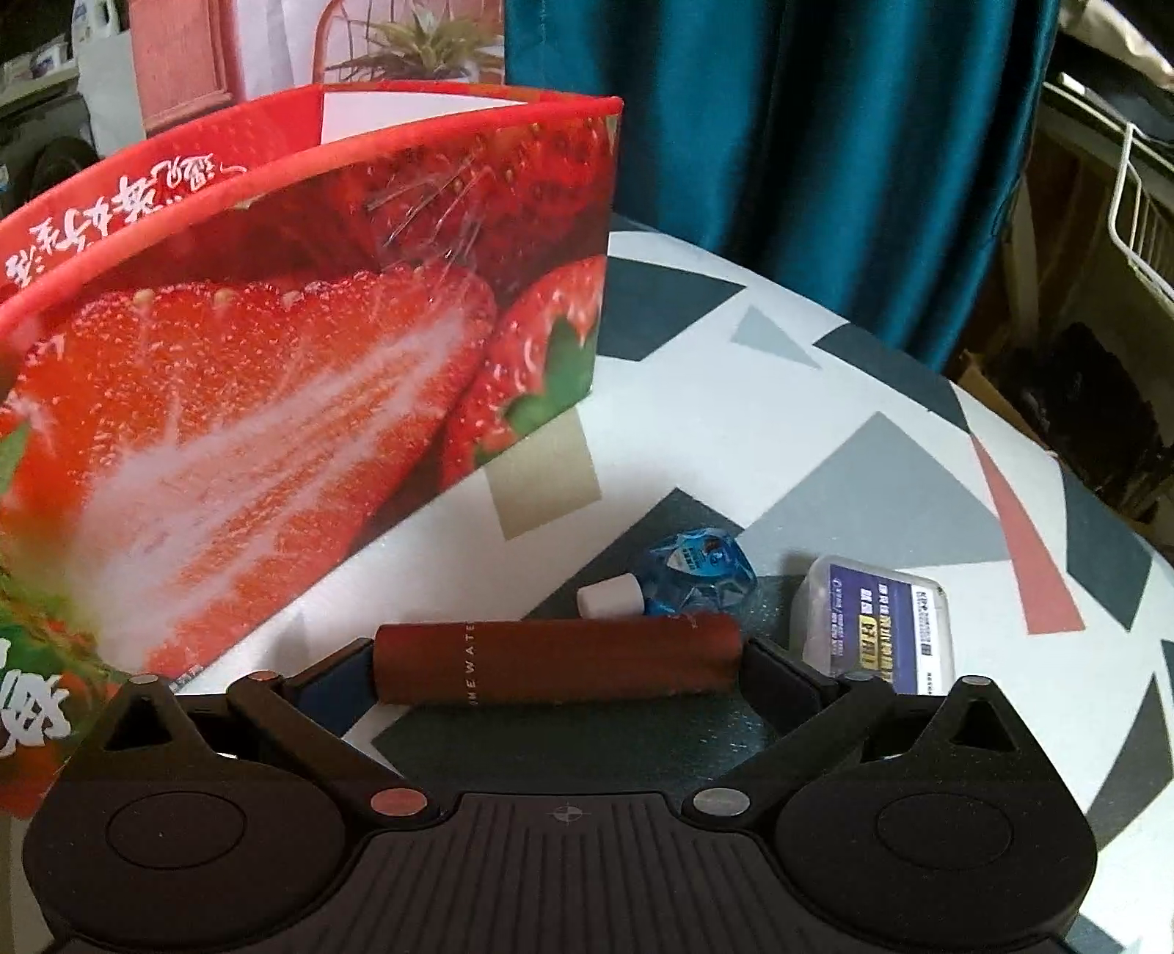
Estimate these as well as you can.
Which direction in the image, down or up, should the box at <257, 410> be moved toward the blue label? Down.
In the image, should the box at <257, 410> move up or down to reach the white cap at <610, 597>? Down.
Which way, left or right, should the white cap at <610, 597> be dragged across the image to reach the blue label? Right.
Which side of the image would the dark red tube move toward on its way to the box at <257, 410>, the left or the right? Left.
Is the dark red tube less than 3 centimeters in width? Yes.
